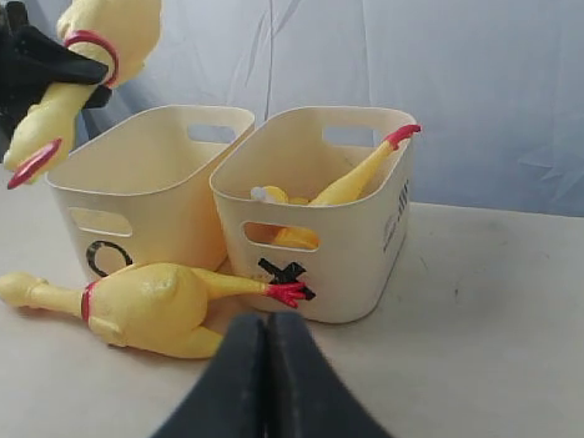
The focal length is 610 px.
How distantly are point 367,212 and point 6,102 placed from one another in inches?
12.43

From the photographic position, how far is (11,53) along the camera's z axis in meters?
0.44

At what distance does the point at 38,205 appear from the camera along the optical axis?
935 mm

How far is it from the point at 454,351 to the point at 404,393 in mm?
71

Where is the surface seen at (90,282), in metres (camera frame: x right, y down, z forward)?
(-0.231, 0.073, 0.701)

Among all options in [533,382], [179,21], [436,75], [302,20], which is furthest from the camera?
[179,21]

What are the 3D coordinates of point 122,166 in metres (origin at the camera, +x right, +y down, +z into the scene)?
(-0.217, -0.067, 0.779)

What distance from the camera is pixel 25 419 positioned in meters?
0.56

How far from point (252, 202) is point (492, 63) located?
43.9cm

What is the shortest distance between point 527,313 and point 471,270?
85 mm

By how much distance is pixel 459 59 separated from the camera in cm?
83.9

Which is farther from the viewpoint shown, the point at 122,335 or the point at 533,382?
the point at 122,335

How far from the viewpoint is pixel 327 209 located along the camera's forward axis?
544mm

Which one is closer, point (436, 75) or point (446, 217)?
point (446, 217)

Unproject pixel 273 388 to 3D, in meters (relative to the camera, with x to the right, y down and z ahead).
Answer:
(-0.003, 0.026, 0.095)

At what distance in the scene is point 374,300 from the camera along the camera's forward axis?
633 millimetres

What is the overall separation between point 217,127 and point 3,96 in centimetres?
39.8

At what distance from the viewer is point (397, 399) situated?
0.54 m

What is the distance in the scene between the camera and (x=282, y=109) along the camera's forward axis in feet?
3.33

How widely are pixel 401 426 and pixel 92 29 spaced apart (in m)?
0.41

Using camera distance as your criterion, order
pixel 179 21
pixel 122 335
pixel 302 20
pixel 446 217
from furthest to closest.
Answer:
pixel 179 21 > pixel 302 20 > pixel 446 217 > pixel 122 335

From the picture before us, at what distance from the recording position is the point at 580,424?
49.7 cm

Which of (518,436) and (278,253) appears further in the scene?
(278,253)
